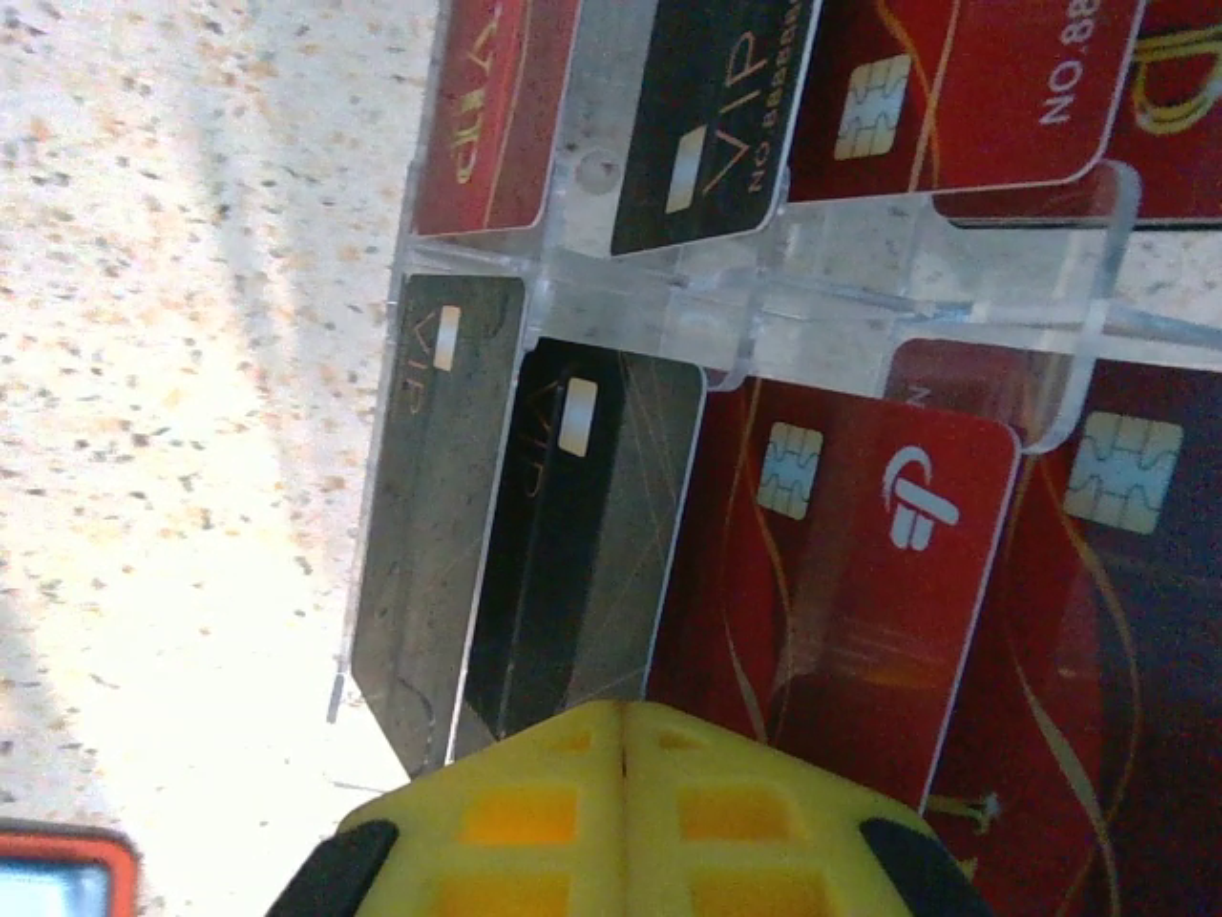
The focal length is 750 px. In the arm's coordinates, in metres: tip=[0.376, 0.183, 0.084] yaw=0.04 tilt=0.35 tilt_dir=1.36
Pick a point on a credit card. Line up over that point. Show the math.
Credit card: at (842, 516)
Spot straight below the gripper: (593, 584)
Error right in the picture ~ 0.024 m
Error up in the picture ~ 0.030 m
Picture right, in the arm's axes = (cos(yaw), sin(yaw)) = (cos(0.04), sin(0.04)) = (0.999, 0.040)
Picture up, in the arm's axes = (-sin(yaw), cos(yaw)) = (-0.040, 0.999)
Move = error right * picture right + error up * picture up = 0.024 * (0.999, 0.040) + 0.030 * (-0.040, 0.999) = (0.023, 0.031) m
New position = tip + move = (0.376, 0.183) + (0.023, 0.031) = (0.399, 0.214) m
Length of the move = sqrt(0.023**2 + 0.031**2) = 0.039 m
Lined up before moving (within 0.02 m)? 0.039 >= 0.02, so no
